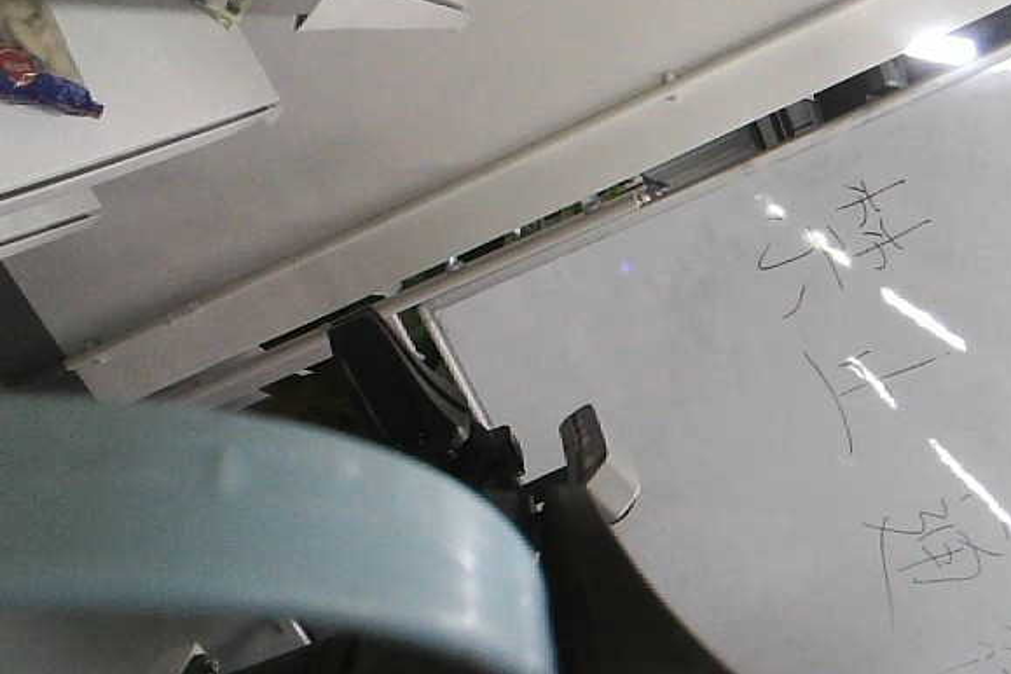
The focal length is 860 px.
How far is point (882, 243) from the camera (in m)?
1.124
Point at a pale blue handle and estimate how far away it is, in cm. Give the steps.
Location: (142, 507)
Opposite edges: (267, 614), (303, 429)
Span in the image = √((303 - 267)² + (614 - 429)²) = 188 px
Physical span ≈ 1.4 cm
Distance = focal length × physical span / span in the image = 860 × 1.4 / 188 = 6.4 cm
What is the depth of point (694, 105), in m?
1.382
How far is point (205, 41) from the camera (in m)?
1.058
